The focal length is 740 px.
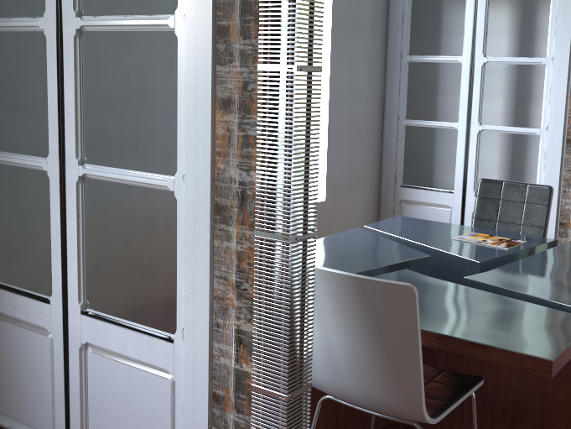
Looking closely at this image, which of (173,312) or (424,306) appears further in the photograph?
(424,306)

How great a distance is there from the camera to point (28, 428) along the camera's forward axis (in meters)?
2.63

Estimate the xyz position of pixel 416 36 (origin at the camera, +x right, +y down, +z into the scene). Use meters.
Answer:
(0.94, -1.28, 5.27)

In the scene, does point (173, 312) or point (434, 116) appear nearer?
point (173, 312)

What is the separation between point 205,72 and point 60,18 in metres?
0.60

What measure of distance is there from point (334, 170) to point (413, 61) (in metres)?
0.96

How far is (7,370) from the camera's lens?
2655 mm

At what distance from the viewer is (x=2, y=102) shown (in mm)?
2473

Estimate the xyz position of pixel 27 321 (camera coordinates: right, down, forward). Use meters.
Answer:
(-0.86, 0.36, 2.54)

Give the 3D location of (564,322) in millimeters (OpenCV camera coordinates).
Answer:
(959, 372, 2515)

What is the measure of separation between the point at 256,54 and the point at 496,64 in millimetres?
3568

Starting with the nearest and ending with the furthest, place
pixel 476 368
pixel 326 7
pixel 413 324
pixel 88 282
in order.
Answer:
pixel 413 324
pixel 88 282
pixel 476 368
pixel 326 7

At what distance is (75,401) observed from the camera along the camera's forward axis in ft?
7.94

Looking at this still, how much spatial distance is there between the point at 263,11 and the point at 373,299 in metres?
0.85

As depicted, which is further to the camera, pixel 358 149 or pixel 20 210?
pixel 358 149

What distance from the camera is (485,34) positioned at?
461 centimetres

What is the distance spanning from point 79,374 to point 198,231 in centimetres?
74

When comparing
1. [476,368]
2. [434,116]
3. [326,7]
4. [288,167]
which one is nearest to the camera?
[288,167]

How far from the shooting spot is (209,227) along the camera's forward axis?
1.95 metres

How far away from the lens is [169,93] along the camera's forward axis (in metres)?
2.01

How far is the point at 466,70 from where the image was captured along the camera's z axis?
4.71 metres

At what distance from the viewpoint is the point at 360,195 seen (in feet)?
16.5

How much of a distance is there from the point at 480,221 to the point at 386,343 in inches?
87.0
